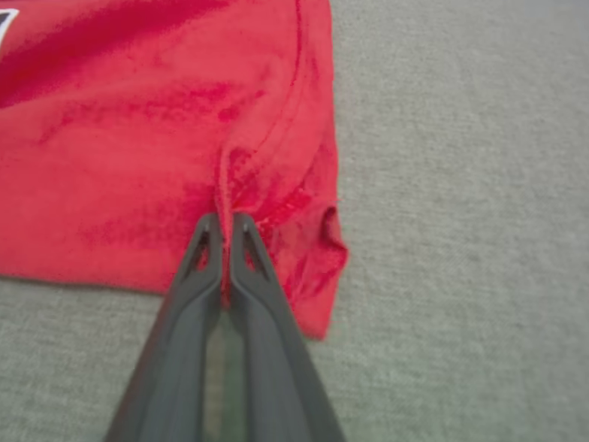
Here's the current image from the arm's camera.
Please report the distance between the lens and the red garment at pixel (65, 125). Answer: The depth is 4 in.
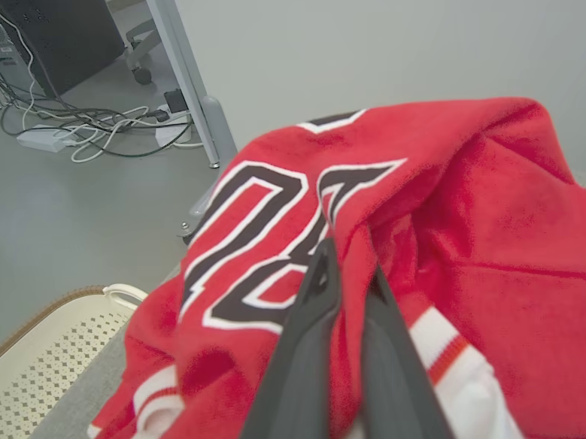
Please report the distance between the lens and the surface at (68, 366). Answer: The depth is 22 in.
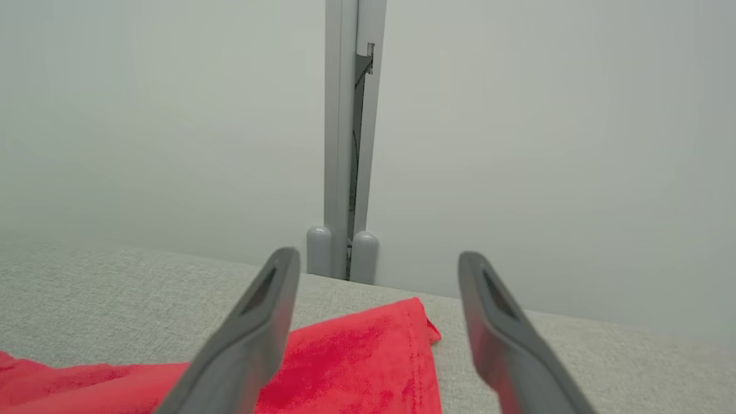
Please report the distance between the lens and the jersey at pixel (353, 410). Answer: The depth is 8 in.
